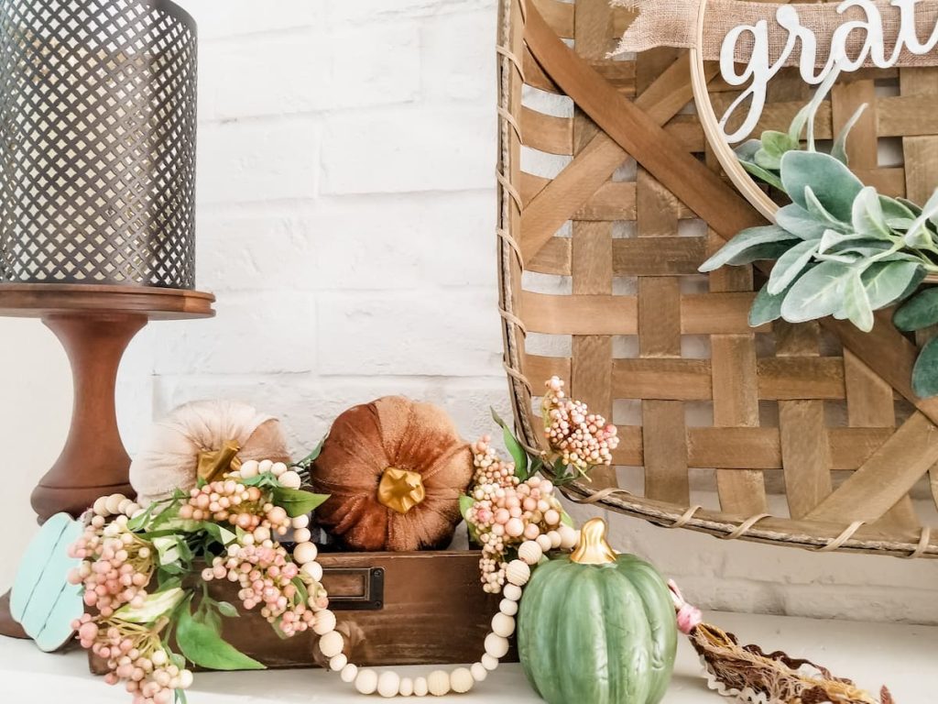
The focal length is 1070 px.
the berry cluster at pixel (x=511, y=515) aperture needed (cm): 5.8
the rust velvet pumpkin at pixel (x=392, y=477) width, estimated (cm): 10.7
object length the cream velvet pumpkin at pixel (x=200, y=437) (cm): 10.6
